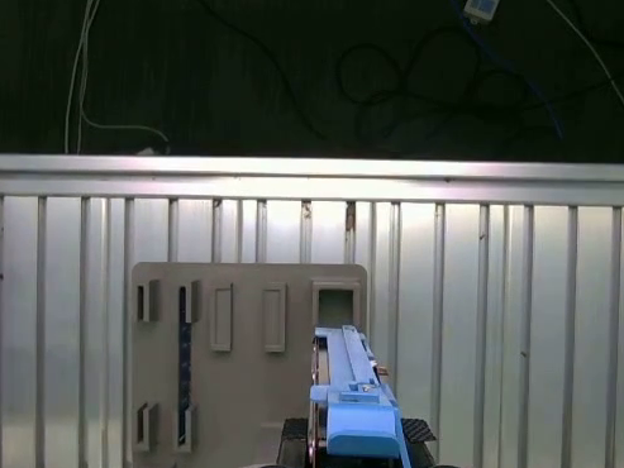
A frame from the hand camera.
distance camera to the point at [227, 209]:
45.4 cm.
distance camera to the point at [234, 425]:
43.9 cm.
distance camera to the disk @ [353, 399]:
14.8 cm.
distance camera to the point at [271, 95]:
129.3 cm.
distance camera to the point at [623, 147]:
127.0 cm.
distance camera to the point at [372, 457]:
12.9 cm.
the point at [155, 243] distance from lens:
45.5 cm.
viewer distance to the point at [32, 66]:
131.6 cm.
